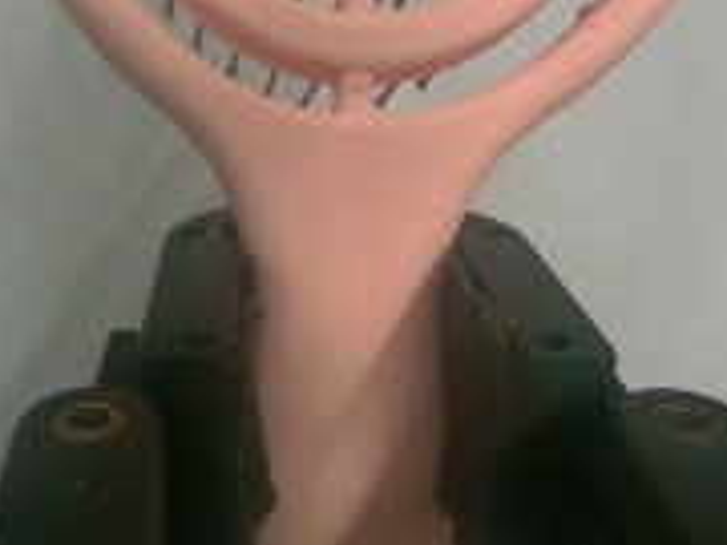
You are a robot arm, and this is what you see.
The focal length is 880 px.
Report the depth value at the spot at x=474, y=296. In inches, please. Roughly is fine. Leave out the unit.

3

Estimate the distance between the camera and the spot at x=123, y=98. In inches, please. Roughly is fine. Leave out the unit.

7

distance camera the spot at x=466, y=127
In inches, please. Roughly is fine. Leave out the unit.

3

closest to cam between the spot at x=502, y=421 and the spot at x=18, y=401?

spot at x=502, y=421

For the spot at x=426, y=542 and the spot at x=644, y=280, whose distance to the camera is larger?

spot at x=644, y=280

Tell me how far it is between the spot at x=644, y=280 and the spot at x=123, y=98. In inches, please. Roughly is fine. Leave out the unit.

4

